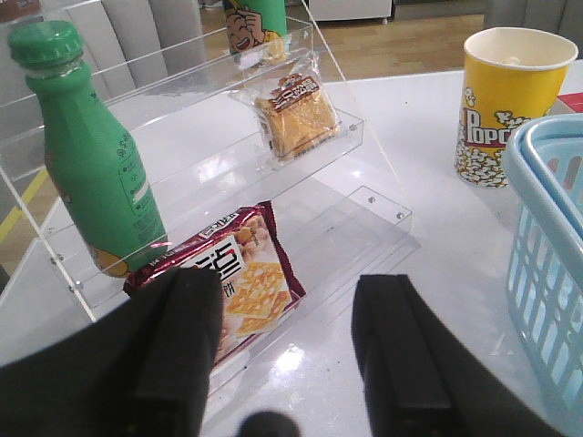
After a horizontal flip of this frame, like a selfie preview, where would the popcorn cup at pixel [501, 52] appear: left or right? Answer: left
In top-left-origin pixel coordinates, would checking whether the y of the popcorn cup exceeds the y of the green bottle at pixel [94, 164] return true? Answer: no
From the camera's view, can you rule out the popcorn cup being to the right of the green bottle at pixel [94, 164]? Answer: no
